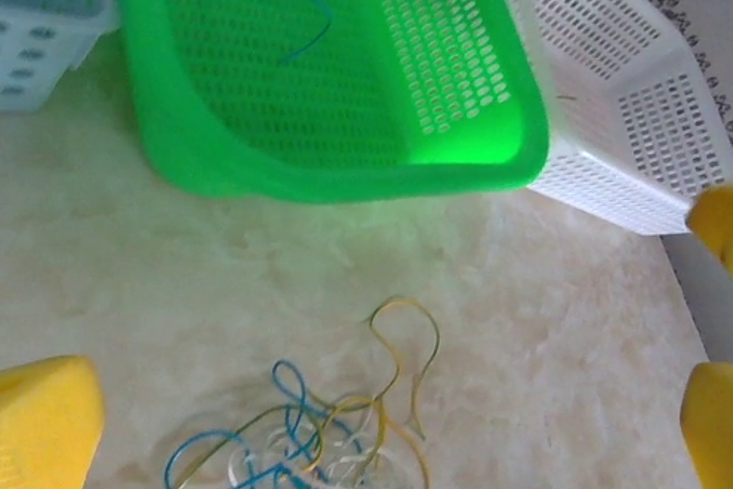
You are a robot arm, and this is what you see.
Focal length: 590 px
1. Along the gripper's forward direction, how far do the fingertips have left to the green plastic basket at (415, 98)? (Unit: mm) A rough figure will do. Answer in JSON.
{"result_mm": 341}
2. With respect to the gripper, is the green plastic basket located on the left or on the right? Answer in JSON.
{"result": "right"}
